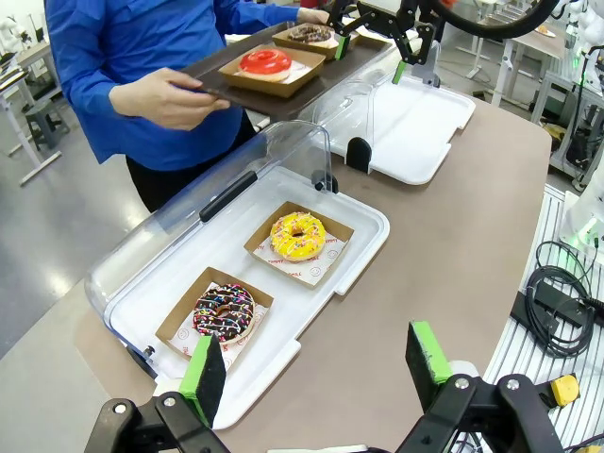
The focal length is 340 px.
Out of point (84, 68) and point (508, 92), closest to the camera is point (84, 68).
